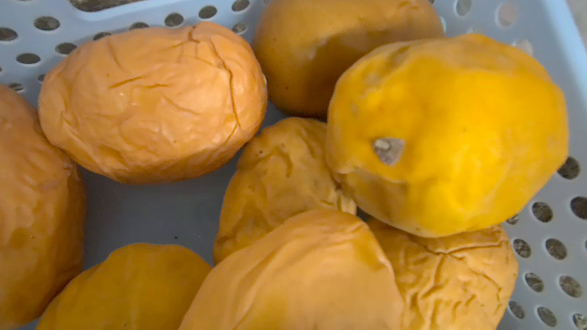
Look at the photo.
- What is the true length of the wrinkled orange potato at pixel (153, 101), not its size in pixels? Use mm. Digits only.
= 83
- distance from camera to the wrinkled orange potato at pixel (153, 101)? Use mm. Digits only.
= 116
